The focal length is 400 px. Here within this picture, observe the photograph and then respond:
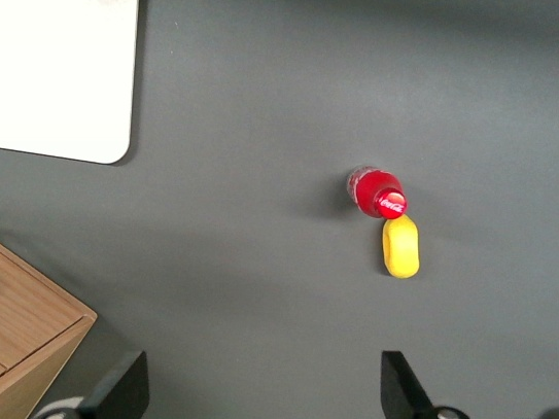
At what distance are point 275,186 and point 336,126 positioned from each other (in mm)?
113

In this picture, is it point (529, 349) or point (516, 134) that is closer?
point (516, 134)

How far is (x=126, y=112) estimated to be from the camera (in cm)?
53.3

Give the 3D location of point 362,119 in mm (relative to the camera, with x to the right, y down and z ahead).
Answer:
(108, -116, 519)

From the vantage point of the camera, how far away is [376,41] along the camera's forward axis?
503 millimetres

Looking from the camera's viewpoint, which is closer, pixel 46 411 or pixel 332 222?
pixel 46 411

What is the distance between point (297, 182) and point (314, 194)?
0.028 meters

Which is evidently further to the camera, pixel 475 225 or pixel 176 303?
pixel 176 303

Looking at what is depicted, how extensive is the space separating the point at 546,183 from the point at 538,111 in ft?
0.310

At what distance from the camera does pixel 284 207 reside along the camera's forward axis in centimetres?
54.3

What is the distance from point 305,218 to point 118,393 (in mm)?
436

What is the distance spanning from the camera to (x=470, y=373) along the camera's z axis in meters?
0.566

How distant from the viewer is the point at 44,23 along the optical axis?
52.3 centimetres

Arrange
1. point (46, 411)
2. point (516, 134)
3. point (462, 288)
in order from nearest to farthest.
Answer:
1. point (46, 411)
2. point (516, 134)
3. point (462, 288)

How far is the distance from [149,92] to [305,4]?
229 mm

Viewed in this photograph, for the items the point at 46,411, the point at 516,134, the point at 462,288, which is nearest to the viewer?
the point at 46,411

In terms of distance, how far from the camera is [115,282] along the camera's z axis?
575 millimetres

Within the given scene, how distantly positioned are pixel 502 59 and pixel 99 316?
65.6cm

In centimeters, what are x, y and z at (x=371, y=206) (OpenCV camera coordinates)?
(9.3, -0.3, 40.4)

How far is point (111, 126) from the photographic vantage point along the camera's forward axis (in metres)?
0.537

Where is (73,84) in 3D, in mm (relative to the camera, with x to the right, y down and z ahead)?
(-274, -166, 533)

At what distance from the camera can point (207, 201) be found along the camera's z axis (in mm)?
548

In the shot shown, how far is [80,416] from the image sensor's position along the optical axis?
0.104 m
